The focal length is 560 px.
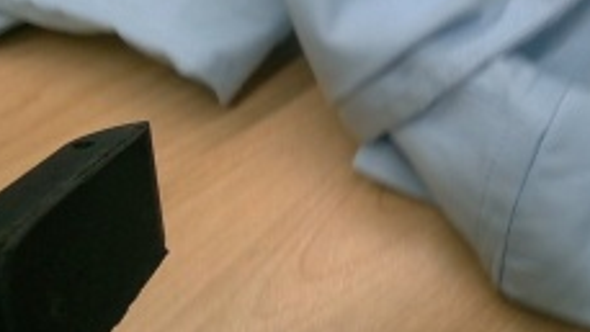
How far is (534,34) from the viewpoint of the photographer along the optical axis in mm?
139

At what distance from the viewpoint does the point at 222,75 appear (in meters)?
0.19

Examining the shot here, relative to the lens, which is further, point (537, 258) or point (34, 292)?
point (537, 258)

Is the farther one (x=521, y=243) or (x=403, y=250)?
(x=403, y=250)

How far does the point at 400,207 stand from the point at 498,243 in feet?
0.12

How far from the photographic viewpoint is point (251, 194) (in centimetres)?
17.6

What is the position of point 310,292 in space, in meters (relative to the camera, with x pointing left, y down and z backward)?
(-0.005, 0.033, -0.153)

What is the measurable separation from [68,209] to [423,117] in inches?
3.80

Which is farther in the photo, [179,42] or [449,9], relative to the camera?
[179,42]

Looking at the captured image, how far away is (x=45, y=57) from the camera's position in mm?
235

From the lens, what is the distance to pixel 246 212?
0.17 m

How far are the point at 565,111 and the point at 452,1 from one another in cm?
4.2

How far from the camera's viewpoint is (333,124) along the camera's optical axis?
0.19 m

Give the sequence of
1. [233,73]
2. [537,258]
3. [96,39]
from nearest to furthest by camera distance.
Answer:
[537,258] → [233,73] → [96,39]

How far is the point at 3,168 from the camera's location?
200 millimetres

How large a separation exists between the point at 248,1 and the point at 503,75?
9.8cm

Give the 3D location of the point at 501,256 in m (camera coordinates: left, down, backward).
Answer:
(-0.050, 0.022, -0.133)

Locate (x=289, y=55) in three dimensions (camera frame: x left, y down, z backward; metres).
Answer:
(0.002, -0.042, -0.213)

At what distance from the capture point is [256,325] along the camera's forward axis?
15.0cm

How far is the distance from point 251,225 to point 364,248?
34 mm

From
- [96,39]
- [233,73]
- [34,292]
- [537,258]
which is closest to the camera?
[34,292]

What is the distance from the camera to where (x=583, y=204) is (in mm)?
125

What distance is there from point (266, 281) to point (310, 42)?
6.7 centimetres
